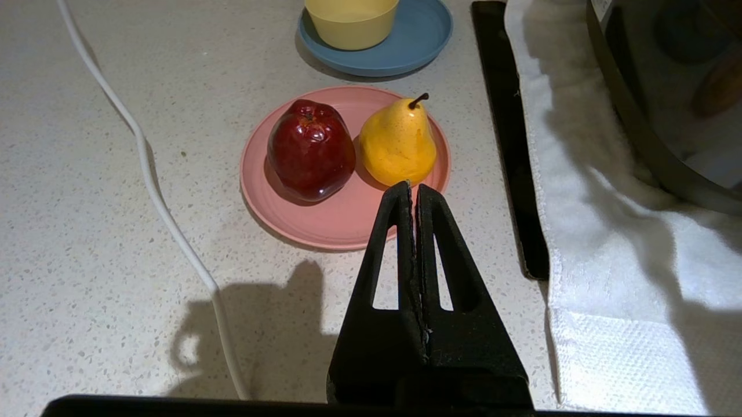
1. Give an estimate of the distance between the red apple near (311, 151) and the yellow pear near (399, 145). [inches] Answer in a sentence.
Measured point to point, the red apple near (311, 151) and the yellow pear near (399, 145) are 2.9 in apart.
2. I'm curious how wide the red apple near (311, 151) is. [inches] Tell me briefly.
Measured across, the red apple near (311, 151) comes to 3.0 in.
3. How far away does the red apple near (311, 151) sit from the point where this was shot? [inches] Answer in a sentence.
The photo places the red apple near (311, 151) at a depth of 11.7 in.
